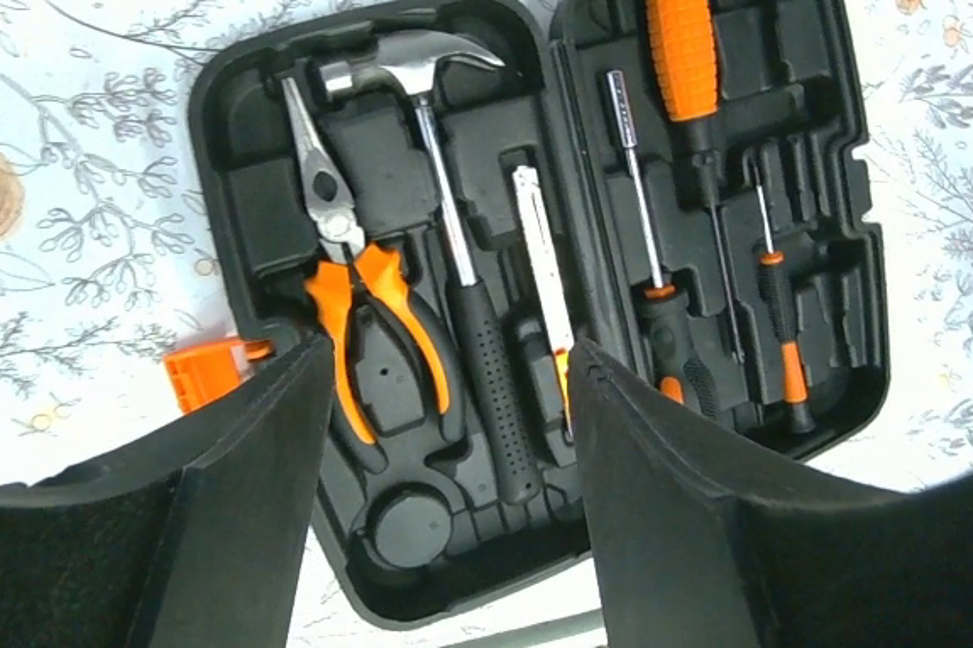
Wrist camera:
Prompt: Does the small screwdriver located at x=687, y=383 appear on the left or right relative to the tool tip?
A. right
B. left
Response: A

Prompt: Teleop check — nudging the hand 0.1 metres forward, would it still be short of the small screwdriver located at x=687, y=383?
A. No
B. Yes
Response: A

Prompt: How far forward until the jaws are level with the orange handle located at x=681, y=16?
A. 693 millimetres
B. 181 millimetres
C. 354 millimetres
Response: B

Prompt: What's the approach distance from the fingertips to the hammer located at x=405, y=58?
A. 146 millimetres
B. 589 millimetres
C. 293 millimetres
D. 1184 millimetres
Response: A

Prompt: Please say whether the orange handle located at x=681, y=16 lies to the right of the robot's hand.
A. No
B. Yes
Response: B

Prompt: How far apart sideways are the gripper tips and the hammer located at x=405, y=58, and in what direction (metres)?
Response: Left by 0.019 metres

